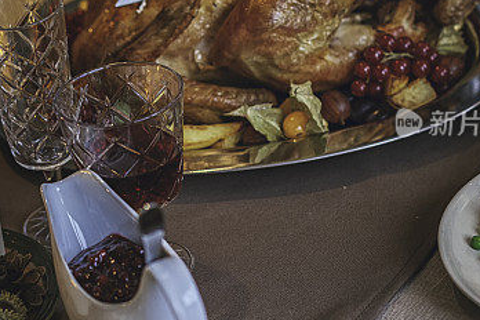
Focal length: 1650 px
How far away does the wine glass with red wine at (127, 130) sit from the point where this was shot in cm? Number only. 113
How much is the distance from the surface at (239, 76) to the metal serving platter at (461, 98) in cm? Number only. 18
How far does the metal serving platter at (461, 98) lie from the point of view of this shot in cm? Number only. 129
